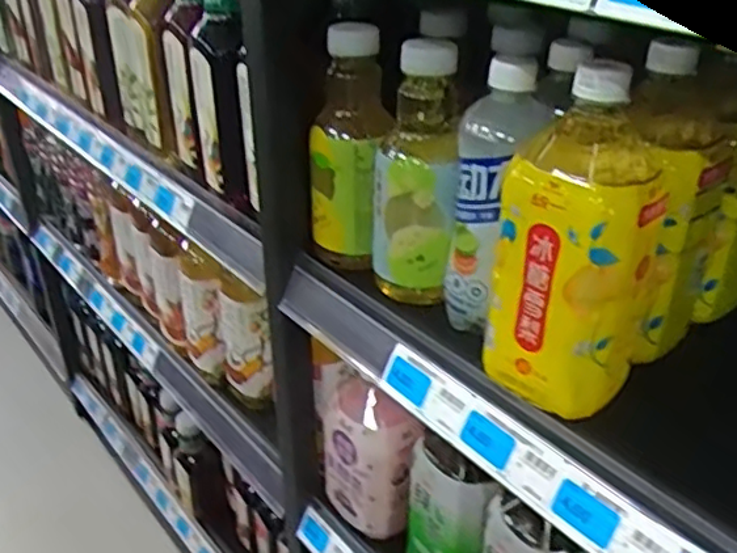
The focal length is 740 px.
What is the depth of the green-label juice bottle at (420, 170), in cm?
56.3
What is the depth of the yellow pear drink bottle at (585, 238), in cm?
45.6
